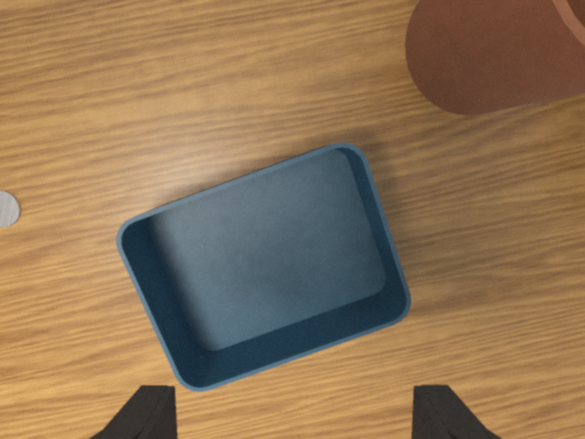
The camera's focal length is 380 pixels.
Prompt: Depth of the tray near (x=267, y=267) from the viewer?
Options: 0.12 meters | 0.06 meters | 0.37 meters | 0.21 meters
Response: 0.21 meters

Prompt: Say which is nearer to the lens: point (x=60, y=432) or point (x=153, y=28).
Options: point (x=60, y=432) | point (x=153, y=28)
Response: point (x=153, y=28)

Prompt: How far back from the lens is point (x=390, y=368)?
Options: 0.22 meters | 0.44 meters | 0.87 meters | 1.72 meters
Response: 0.22 meters

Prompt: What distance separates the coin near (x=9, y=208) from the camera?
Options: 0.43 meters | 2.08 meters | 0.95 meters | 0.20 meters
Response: 0.20 meters

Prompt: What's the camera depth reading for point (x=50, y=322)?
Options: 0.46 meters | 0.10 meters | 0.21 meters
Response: 0.21 meters

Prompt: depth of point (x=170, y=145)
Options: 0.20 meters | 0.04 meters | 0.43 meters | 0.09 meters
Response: 0.20 meters

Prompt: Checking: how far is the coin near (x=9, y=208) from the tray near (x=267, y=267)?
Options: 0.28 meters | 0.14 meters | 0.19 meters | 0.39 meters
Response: 0.14 meters

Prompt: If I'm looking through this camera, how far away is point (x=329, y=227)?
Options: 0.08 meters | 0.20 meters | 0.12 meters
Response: 0.20 meters

